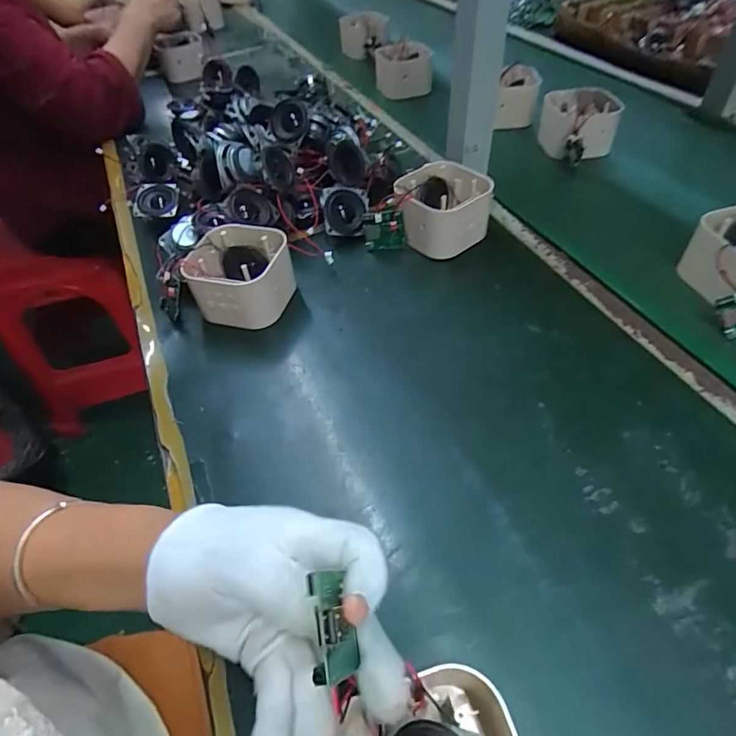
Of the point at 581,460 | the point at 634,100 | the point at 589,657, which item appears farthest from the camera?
the point at 634,100

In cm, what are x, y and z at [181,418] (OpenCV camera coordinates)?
(-16.0, 4.3, 41.1)

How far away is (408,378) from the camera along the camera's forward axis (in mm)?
418

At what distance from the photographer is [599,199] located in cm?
69.6

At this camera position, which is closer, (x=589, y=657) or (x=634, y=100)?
(x=589, y=657)

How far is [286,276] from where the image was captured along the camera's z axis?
466 mm

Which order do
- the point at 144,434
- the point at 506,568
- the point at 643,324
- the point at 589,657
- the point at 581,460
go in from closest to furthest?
the point at 589,657 → the point at 506,568 → the point at 581,460 → the point at 643,324 → the point at 144,434

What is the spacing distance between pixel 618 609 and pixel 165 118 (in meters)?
0.96

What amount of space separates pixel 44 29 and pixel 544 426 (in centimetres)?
88.7

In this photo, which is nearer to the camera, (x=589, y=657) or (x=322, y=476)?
(x=589, y=657)

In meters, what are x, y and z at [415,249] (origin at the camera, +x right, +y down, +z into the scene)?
(0.052, -0.131, 0.527)

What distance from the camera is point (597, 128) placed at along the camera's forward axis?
631 mm

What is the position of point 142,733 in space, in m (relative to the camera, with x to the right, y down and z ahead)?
(-0.162, 0.262, 0.344)

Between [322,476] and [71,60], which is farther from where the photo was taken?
[71,60]

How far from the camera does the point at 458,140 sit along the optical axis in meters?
0.55

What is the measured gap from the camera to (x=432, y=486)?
13.91 inches

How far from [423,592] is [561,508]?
0.11 metres

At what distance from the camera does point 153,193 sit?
592 millimetres

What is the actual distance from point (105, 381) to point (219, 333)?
33.06 inches

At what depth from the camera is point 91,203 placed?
834 mm

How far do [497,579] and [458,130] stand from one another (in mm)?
469

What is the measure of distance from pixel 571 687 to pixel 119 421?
1.23m

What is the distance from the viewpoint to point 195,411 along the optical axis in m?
0.41
